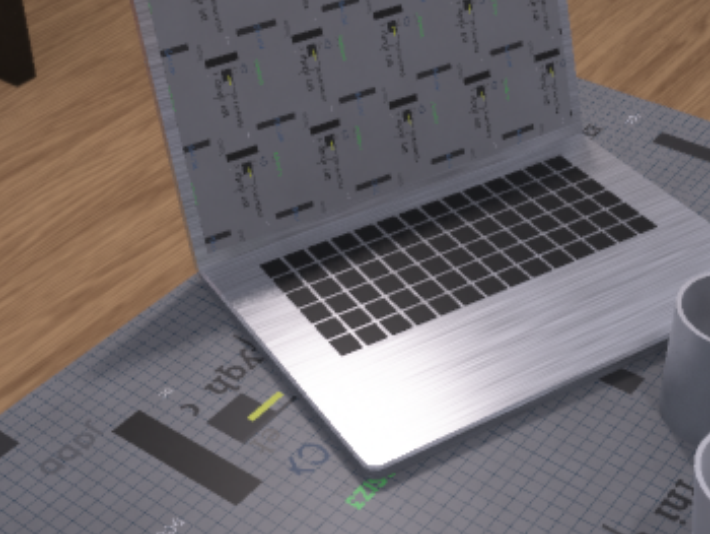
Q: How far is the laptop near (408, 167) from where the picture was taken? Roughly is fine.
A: 96cm
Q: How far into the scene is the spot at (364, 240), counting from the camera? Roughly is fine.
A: 92cm
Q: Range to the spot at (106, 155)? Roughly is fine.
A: 219cm
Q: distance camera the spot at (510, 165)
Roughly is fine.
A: 100cm
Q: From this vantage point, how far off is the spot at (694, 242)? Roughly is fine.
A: 92cm
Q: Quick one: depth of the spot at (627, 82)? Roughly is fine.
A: 236cm
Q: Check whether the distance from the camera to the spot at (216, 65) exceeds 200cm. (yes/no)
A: No
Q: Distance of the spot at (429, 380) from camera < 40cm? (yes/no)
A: No
